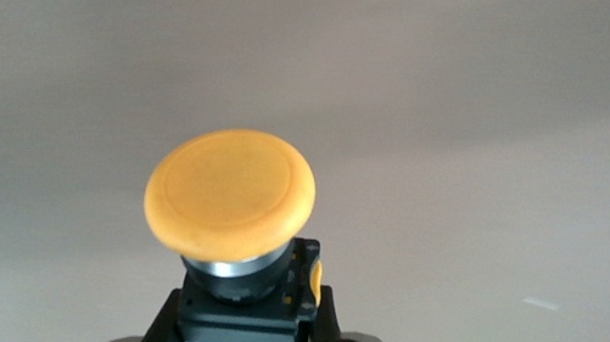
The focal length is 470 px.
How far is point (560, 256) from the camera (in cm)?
27.6
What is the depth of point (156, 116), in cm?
23.4
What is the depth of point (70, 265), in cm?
31.6
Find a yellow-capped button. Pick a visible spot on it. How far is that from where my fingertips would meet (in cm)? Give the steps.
Where the fingertips would meet: at (250, 312), depth ≈ 16.4 cm
Yellow-capped button: at (229, 196), depth ≈ 10.3 cm
Forward = object depth − fingertip depth = 10.3 − 16.4 = -6.1 cm
Right of the fingertips ≈ -0.1 cm
Down from the fingertips ≈ -4.9 cm
Total distance = √(forward² + right² + down²) = √((-6.1)² + (-0.1)² + (-4.9)²) = 7.8 cm
